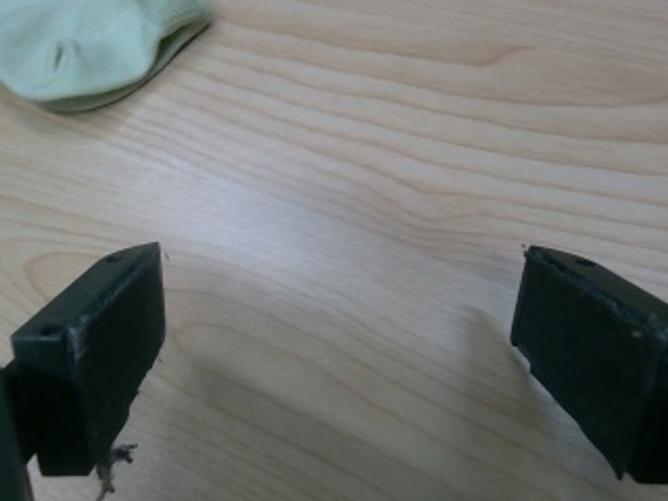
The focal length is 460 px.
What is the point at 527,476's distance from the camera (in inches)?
3.81

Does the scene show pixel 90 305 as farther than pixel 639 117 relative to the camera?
No

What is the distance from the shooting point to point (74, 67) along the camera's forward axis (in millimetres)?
148

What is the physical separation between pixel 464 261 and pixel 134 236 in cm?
9.1

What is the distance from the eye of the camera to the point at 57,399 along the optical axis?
60 mm

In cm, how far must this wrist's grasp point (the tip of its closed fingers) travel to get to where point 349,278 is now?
0.8

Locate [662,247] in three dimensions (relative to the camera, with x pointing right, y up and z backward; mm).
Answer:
(82, 1, -121)

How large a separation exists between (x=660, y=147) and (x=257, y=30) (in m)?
0.135

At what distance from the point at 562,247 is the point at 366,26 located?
0.337 ft

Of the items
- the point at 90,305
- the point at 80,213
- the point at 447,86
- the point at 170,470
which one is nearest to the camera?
the point at 90,305

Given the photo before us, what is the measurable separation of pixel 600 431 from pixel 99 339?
0.258ft

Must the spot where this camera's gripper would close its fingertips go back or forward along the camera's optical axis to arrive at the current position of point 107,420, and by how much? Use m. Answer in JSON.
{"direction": "back", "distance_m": 0.045}

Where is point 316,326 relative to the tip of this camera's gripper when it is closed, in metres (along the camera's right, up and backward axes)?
(-0.003, -0.012, 0.001)

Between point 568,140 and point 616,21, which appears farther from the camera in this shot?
point 616,21

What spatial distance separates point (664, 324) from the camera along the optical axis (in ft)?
0.213

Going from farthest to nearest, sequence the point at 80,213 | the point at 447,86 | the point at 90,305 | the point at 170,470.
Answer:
the point at 447,86, the point at 80,213, the point at 170,470, the point at 90,305

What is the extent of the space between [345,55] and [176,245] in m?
0.089

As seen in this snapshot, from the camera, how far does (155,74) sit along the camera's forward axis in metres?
0.156

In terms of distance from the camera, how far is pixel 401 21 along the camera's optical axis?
165 millimetres

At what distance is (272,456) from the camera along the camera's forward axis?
3.87 inches

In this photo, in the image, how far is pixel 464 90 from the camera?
148 millimetres

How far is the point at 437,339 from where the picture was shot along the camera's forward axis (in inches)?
4.35

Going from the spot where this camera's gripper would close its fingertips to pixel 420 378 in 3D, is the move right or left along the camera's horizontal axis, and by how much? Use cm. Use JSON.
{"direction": "right", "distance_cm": 2.1}

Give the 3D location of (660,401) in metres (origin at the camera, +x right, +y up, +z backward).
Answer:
(0.044, -0.020, -0.065)

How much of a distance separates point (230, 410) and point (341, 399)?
26 mm

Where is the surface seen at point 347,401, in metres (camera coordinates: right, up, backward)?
(0.003, -0.034, -0.104)
